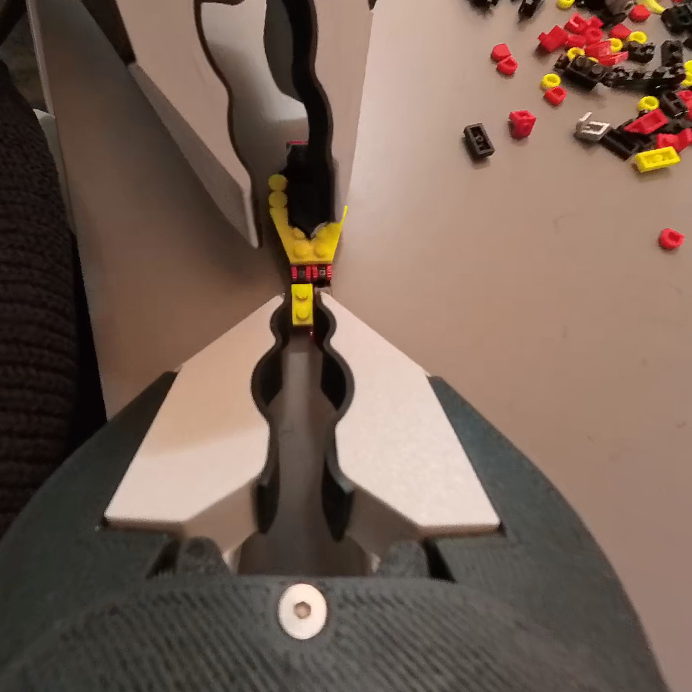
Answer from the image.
Distance of the single red brick at (670, 238) from the lens? Roughly is fine. Answer in a sentence.
Relative to the camera, the single red brick at (670, 238) sits at a depth of 7 inches.
Pixel (473, 157) — depth? Roughly is fine. Tell me briefly.
Pixel (473, 157) lies at roughly 7 inches from the camera.
Along the viewing direction, how far away is pixel (78, 245)? Roughly is fine. Tell me briefly.
Pixel (78, 245) lies at roughly 6 inches from the camera.
Depth-wise, pixel (17, 65) or pixel (136, 481): which comes first? Answer in a sentence.
Of the two, pixel (17, 65) and pixel (136, 481), the one nearest the camera is pixel (136, 481).
Given pixel (512, 452) and pixel (2, 365), return the one farther from the camera. Answer in a sentence.
Measured from the camera, the farther of pixel (512, 452) and pixel (2, 365) is pixel (2, 365).
how far is it the single red brick at (670, 238) to pixel (2, 365)
Roughly is fine. Answer in a sentence.
The segment joining the single red brick at (670, 238) and pixel (2, 365) has a length of 10 inches.
What's the distance to pixel (593, 386) from the camera position? Roughly is fine. Tell me briefly.
Pixel (593, 386) has a depth from the camera of 7 inches.
